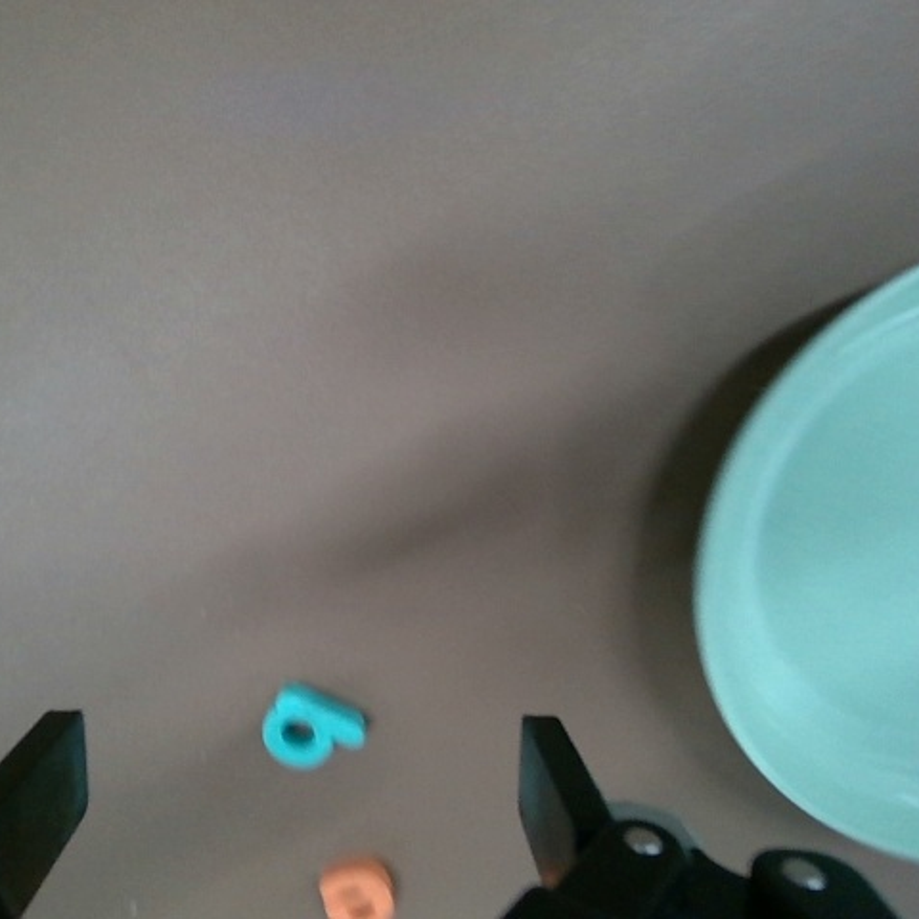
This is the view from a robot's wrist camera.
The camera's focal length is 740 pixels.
Please report the distance between the lens and the blue plate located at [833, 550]. In inches, please. Round it. Number only.
9

gripper has to go left to reach the blue plate?
no

in gripper-cam coordinates, is the blue plate an up move or a down move?
up

